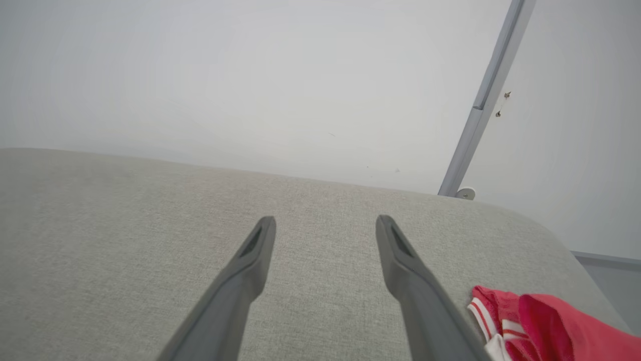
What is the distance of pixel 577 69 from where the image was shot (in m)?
0.449

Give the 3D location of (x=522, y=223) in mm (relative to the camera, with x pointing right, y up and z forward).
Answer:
(302, -67, 364)

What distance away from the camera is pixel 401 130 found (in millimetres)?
502

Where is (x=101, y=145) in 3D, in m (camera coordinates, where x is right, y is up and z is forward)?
(-0.534, 0.082, 0.594)

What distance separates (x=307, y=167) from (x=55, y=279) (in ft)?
1.405

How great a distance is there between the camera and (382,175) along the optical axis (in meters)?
0.559

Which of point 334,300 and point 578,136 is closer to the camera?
point 334,300

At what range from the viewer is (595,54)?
1.412ft

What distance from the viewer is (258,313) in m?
0.207

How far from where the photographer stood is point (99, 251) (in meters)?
0.246

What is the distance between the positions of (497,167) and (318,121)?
0.424 metres

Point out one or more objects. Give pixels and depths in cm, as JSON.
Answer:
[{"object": "garment", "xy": [551, 320], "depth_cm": 16.7}]

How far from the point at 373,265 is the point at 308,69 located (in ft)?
1.189

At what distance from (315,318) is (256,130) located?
1.364 feet

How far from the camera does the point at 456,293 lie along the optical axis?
241 mm

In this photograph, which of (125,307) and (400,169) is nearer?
(125,307)

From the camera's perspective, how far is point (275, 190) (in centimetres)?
36.3

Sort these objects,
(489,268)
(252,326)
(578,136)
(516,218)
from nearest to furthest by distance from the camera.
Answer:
1. (252,326)
2. (489,268)
3. (516,218)
4. (578,136)
